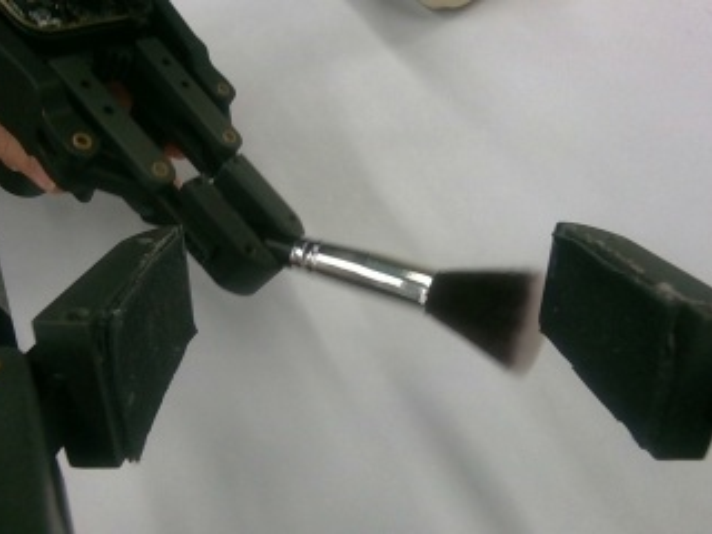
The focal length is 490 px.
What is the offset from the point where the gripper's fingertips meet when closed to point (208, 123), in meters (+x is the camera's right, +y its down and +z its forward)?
(-0.055, -0.056, 0.052)

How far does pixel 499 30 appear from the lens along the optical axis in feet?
0.877

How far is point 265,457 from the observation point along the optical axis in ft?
0.648

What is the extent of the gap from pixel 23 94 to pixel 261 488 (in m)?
0.161

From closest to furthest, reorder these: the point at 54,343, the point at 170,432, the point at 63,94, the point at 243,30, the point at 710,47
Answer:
the point at 54,343 < the point at 63,94 < the point at 170,432 < the point at 710,47 < the point at 243,30

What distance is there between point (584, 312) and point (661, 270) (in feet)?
0.051

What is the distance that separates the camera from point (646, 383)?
7.7cm

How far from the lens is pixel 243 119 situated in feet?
0.912

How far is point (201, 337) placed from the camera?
0.226 meters

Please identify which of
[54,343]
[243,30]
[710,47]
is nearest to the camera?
[54,343]

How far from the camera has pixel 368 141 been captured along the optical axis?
0.254m

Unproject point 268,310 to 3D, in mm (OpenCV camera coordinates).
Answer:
(-41, 20, 225)

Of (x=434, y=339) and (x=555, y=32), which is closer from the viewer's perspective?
(x=434, y=339)

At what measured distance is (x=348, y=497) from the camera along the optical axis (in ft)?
0.609

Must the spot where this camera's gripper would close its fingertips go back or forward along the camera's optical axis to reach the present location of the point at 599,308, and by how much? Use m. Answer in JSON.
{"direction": "back", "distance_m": 0.026}

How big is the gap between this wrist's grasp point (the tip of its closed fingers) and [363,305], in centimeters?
10.5

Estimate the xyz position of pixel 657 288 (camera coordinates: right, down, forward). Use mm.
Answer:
(46, 3, 75)

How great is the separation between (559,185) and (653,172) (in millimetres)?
39

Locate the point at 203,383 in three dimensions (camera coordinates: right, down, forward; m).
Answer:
(-0.069, 0.053, 0.216)

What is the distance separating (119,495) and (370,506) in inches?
4.33

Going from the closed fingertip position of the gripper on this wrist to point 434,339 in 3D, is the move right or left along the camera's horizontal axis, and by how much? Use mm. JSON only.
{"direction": "right", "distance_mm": 29}

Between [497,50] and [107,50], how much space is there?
0.195m

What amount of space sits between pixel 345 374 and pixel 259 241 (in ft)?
0.263

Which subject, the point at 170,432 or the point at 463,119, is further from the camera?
the point at 463,119

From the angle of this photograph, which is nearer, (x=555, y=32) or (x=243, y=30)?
(x=555, y=32)

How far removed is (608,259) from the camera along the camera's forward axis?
0.085 meters

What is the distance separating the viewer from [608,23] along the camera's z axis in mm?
254
